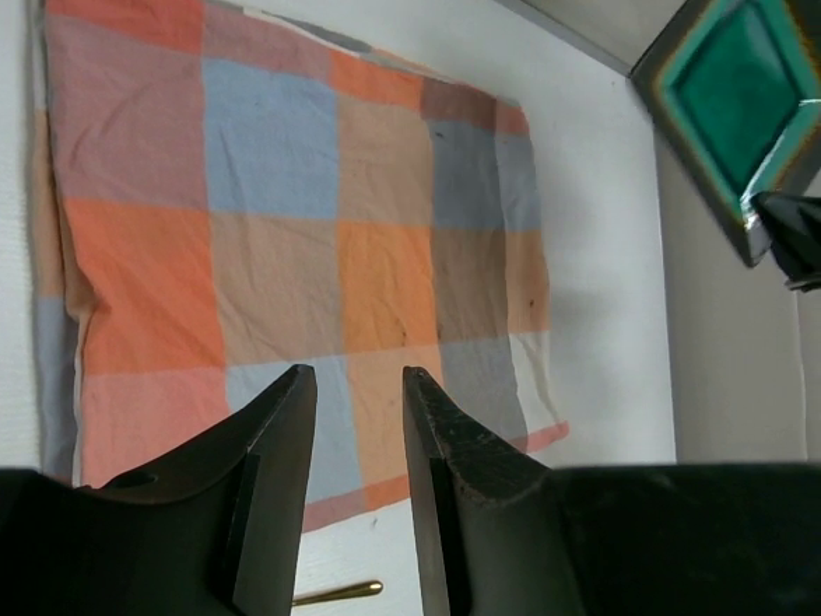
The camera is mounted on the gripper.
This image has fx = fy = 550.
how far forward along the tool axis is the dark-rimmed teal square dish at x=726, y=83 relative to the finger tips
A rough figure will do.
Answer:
about 33 centimeters
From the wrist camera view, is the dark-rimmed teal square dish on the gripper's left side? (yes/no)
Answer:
no
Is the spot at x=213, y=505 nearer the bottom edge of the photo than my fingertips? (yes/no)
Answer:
yes
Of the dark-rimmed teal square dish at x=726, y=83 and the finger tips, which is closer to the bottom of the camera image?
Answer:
the finger tips
